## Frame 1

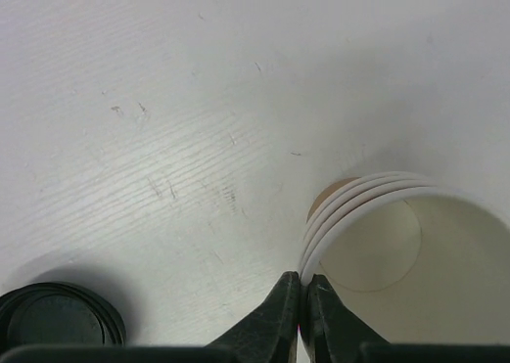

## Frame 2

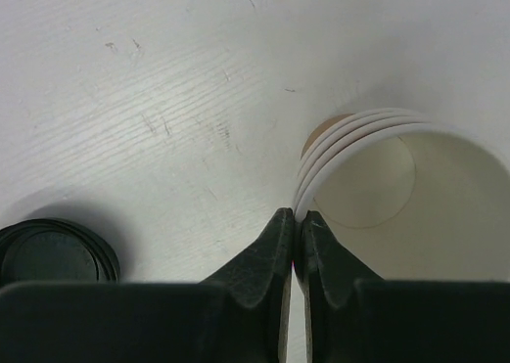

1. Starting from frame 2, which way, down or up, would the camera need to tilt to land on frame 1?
Up.
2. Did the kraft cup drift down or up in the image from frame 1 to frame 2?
Up.
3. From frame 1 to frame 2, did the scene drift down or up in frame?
Up.
